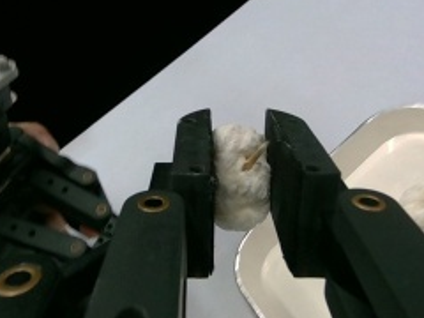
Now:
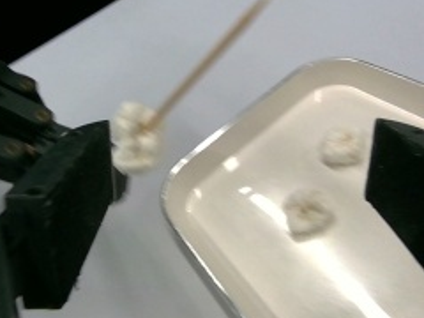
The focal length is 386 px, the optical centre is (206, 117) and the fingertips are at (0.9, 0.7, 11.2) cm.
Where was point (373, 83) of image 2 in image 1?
out of view
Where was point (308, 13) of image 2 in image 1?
[373, 52]
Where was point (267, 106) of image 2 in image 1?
[336, 162]
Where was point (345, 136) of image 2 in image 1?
out of view
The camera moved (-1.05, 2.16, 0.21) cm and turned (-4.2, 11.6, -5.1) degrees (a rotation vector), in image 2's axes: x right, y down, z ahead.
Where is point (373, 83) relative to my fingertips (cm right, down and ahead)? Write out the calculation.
In image 1: out of view, so can't triangulate
Depth: about 23.1 cm
Right of the camera = (x - centre x) * depth / focal length = (373 - 206) * 23.1 / 386 = 10.0 cm
Down from the camera = (y - centre y) * depth / focal length = (83 - 117) * 23.1 / 386 = -2.0 cm
From the fingertips = (right, down, depth) - fingertips = (10.0, -2.0, 23.1) - (0.9, 0.7, 11.2) = (9.1, -2.7, 11.9) cm
If I closed now, would that point be between the fingertips? no
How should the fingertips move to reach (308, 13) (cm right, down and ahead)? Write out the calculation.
In image 1: (373, 52)
Lens distortion: small
Corrected for the turn = (373, 52) rotated by (4.2, -11.6, 5.1) degrees = (294, 39)
Parallax in y = 39 - 13 = 26 px
Pixels from centre = 39 - 117 = -78 px
Depth = (focal length * move down - pixels from centre * move ahead) / parallax = (386 * 2.16 - (-78) * 0.21) / 26 = (833.76 - (-16.38)) / 26 = 850.14 / 26 = 32.7 cm
Right of the camera = (x - centre x) * depth / focal length = (308 - 206) * 32.7 / 386 = 8.6 cm
Down from the camera = (y - centre y) * depth / focal length = (13 - 117) * 32.7 / 386 = -8.8 cm
From the fingertips = (right, down, depth) - fingertips = (8.6, -8.8, 32.7) - (0.9, 0.7, 11.2) = (7.7, -9.5, 21.5) cm
If I closed now, would that point be between the fingertips? no
